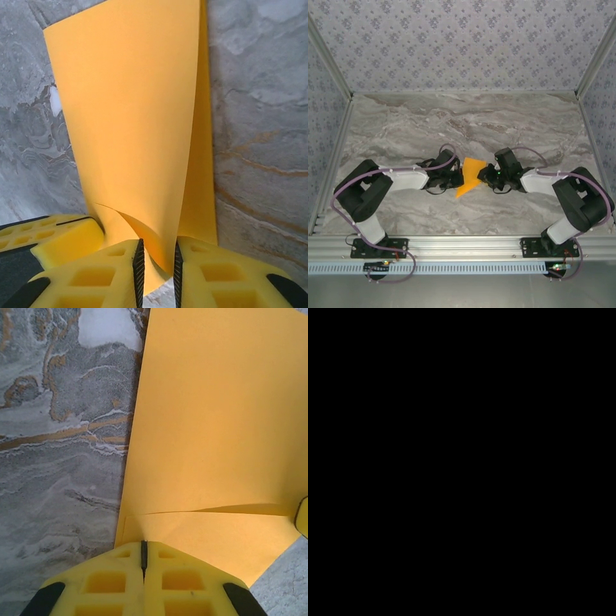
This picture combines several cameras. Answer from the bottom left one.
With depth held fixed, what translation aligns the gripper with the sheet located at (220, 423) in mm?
right 31; up 41
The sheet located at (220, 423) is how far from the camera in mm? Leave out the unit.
103
